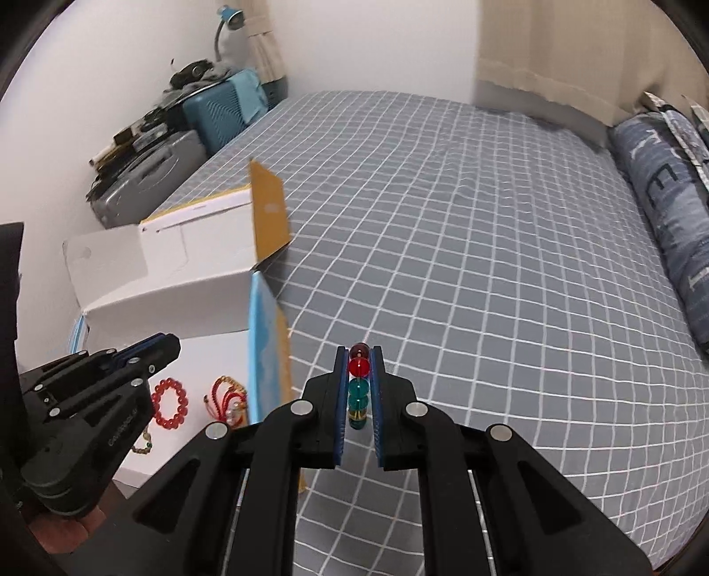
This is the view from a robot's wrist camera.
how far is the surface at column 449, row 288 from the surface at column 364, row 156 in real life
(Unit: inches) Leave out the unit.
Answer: 18.6
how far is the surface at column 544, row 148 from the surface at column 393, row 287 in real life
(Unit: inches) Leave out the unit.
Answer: 29.7
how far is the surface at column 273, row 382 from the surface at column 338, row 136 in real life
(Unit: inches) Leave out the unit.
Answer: 30.3
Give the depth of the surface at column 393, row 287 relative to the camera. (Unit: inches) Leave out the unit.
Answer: 16.0
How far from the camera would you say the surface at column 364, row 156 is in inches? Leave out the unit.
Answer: 26.8
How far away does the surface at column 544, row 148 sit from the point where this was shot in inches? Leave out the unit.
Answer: 25.9
